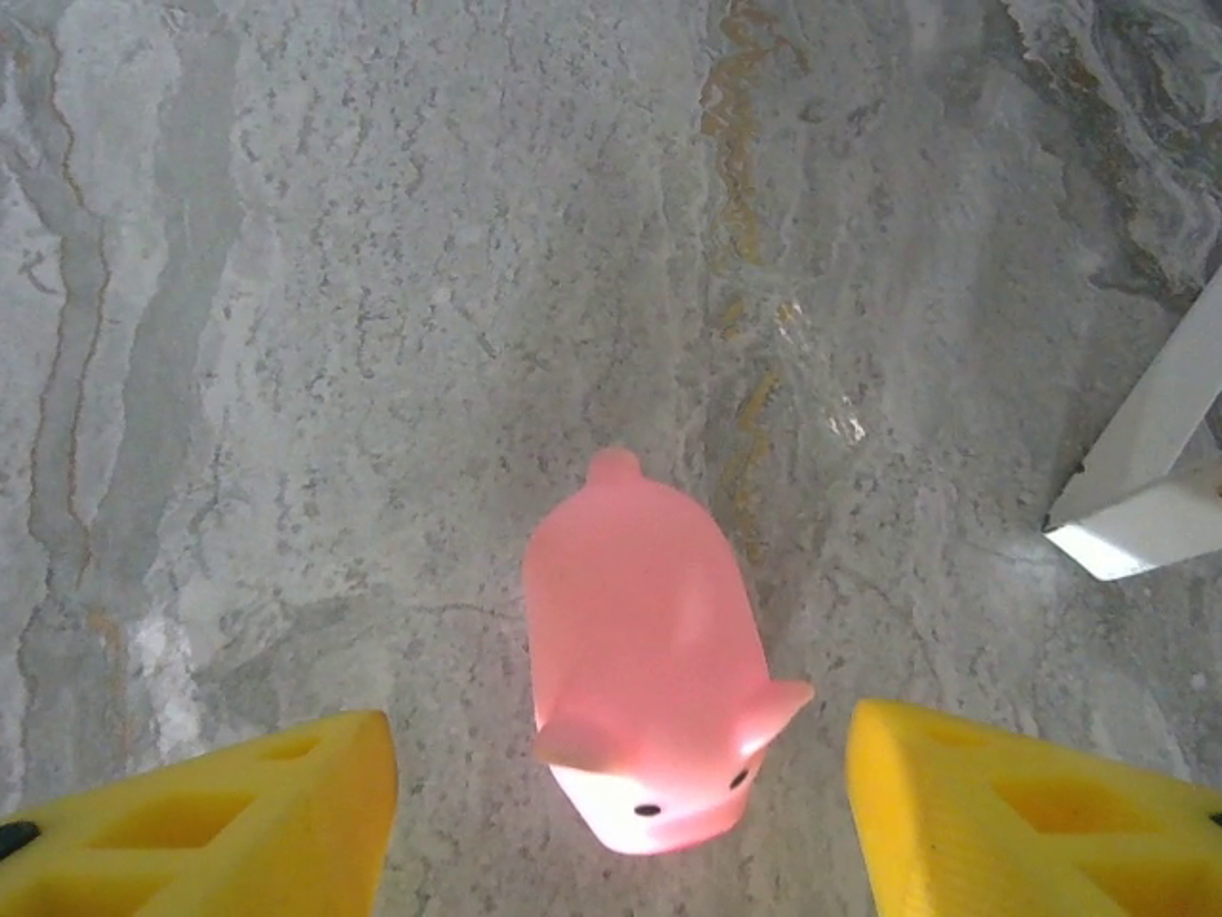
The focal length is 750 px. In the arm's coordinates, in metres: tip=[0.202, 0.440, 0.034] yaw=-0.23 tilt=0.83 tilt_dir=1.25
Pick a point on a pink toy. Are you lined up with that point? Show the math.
Pink toy: pixel (659, 707)
Where the gripper would land, going straight down: (622, 741)
Offset right in the image ≈ 0.003 m
Offset up in the image ≈ 0.003 m
Image right, in the arm's axes = (cos(yaw), sin(yaw)) = (cos(-0.23), sin(-0.23)) = (0.974, -0.228)
Image up, in the arm's axes = (-sin(yaw), cos(yaw)) = (0.228, 0.974)
Move = offset right · image right + offset up · image up = 0.003 · (0.974, -0.228) + 0.003 · (0.228, 0.974) = (0.004, 0.002) m
Goal = tip + move = (0.202, 0.440) + (0.004, 0.002) = (0.206, 0.442) m
Distance to move = √(0.004² + 0.002²) = 0.004 m
Lined up (within 0.02 m)? 0.004 < 0.02, so yes
